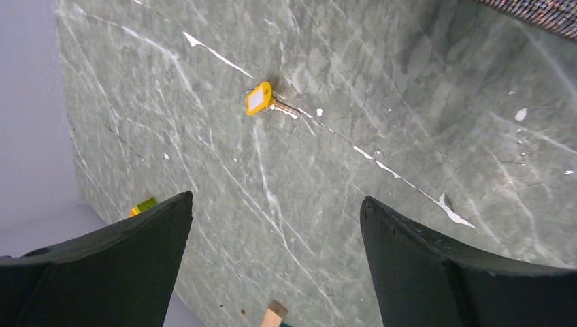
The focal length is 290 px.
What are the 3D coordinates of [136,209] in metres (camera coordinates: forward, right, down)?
(0.468, -0.243, 0.071)

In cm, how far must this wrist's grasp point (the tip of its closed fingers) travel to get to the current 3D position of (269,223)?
21.3

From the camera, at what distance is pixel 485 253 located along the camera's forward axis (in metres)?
0.079

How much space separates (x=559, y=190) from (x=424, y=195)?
8.2 cm

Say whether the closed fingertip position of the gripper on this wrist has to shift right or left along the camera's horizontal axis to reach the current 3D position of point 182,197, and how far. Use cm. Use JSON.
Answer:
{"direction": "left", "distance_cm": 4.3}

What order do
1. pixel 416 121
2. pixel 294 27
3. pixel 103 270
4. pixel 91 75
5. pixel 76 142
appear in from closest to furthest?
pixel 103 270 → pixel 416 121 → pixel 294 27 → pixel 91 75 → pixel 76 142

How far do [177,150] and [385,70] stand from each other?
0.960 feet

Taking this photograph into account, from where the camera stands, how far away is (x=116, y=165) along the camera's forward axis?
0.520m

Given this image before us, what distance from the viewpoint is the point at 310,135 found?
0.904 ft

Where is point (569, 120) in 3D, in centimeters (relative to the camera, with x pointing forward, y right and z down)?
(17.3, 16.7, -2.7)

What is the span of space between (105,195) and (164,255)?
0.580 meters

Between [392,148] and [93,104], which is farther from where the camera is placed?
[93,104]

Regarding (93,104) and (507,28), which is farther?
(93,104)

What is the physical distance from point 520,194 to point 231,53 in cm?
26.7

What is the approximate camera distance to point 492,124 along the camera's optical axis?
19.4cm

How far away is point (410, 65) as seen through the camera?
208 mm

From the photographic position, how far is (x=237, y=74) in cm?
29.4

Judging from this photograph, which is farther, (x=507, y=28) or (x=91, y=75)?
(x=91, y=75)

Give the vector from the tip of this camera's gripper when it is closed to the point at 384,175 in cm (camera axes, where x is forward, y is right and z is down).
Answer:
(10.1, 8.8, -0.9)

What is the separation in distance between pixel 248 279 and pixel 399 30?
37.0cm

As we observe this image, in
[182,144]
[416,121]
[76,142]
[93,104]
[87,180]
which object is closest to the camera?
[416,121]

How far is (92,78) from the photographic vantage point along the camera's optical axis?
1.480 ft

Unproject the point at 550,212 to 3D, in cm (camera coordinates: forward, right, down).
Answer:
(19.6, 17.7, 3.2)

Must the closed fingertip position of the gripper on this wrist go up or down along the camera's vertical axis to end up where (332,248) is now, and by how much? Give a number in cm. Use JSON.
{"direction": "down", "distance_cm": 7.2}

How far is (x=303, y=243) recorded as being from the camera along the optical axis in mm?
336

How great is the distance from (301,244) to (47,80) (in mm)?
513

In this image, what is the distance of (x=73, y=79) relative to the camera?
0.484 metres
